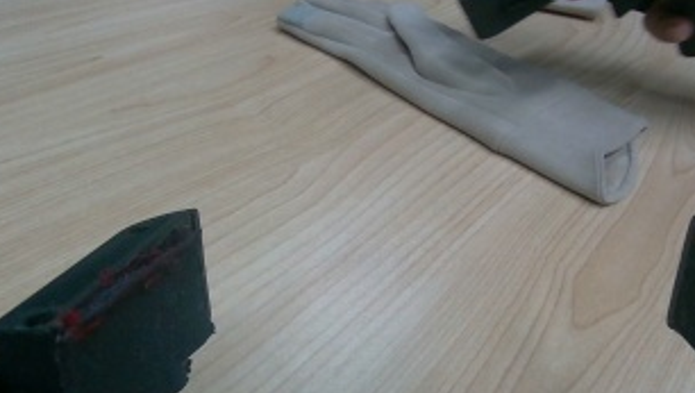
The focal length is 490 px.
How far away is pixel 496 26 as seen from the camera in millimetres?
244

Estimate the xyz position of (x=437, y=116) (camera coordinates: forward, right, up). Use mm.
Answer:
(261, 48, 42)

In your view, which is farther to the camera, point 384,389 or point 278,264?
point 278,264

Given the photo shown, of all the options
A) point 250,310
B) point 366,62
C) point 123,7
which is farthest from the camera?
point 123,7

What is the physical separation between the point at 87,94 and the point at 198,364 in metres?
0.17

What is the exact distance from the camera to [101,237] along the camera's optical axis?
0.18m

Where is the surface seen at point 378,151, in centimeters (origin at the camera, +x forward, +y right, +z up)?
(23.4, 1.5, 2.1)

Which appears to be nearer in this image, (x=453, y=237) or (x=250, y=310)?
(x=250, y=310)

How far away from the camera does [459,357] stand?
150 millimetres

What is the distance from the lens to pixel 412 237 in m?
0.19

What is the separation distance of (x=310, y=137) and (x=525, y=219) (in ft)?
0.35

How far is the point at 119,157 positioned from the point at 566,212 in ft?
0.64

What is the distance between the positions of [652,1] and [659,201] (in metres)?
0.12

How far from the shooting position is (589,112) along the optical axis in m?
0.25

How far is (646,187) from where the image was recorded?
22.3cm

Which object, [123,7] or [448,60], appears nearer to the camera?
[448,60]

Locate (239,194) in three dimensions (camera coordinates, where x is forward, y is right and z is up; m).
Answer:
(0.206, -0.043, 0.001)

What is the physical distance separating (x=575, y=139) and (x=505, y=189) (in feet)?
0.17

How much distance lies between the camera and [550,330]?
15.9cm

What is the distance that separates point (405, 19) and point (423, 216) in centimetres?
15.9

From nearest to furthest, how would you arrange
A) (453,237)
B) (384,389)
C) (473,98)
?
(384,389)
(453,237)
(473,98)

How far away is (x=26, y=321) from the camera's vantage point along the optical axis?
6.0 centimetres

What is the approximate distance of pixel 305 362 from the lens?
0.485ft
